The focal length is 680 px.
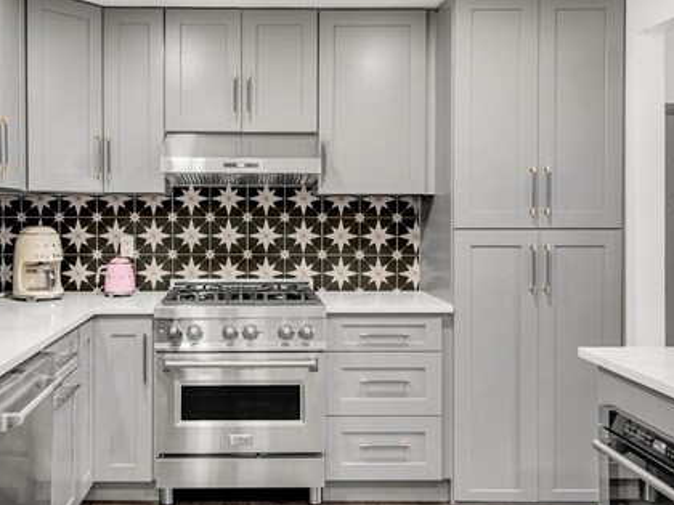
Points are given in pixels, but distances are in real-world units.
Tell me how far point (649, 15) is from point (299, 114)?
1580mm

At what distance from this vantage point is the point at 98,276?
3578 millimetres

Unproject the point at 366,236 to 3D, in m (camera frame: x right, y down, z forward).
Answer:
(0.16, -0.09, 3.73)

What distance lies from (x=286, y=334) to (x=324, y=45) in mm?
1419

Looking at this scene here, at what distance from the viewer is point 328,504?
10.3 ft

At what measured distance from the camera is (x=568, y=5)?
3.13m

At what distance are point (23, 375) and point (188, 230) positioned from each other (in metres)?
1.74

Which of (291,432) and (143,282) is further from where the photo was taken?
(143,282)

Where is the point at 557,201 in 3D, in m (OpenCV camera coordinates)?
(0.98, -0.23, 3.14)

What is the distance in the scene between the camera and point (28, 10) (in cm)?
298

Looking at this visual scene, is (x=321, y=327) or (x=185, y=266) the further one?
(x=185, y=266)

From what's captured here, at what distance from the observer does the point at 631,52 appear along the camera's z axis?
124 inches

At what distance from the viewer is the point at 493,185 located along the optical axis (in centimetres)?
313

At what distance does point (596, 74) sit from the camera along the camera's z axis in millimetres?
3154

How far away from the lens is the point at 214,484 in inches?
119

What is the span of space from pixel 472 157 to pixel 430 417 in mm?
1194

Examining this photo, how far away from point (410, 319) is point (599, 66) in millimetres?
1423

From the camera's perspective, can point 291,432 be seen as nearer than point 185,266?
Yes

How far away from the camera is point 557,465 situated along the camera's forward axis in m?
3.16

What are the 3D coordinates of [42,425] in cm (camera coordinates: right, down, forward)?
(-95, 56, 214)

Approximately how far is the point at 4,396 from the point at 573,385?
240cm
